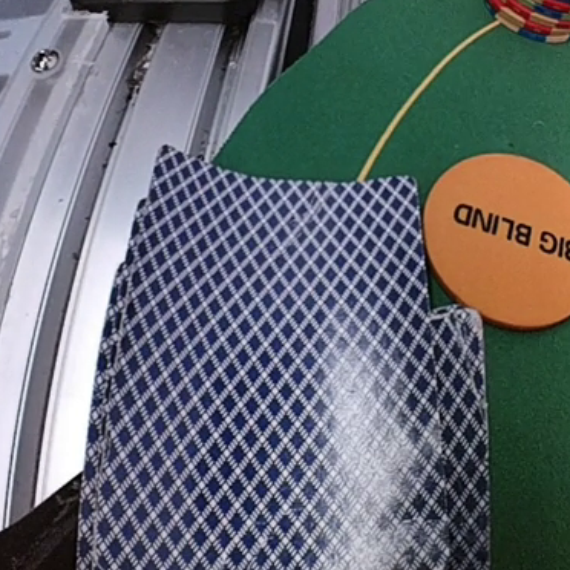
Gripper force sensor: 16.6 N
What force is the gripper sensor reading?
16.6 N
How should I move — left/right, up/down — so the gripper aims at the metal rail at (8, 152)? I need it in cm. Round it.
11 centimetres left and 5 centimetres up
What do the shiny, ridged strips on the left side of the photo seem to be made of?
They seem to be made of metal.
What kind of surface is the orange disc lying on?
It is lying on a green, felt-like surface with a thin yellow line on it.
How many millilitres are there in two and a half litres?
There are 2,500 millilitres in two and a half litres.
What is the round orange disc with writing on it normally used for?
It marks which player has to post the big blind in a poker game.
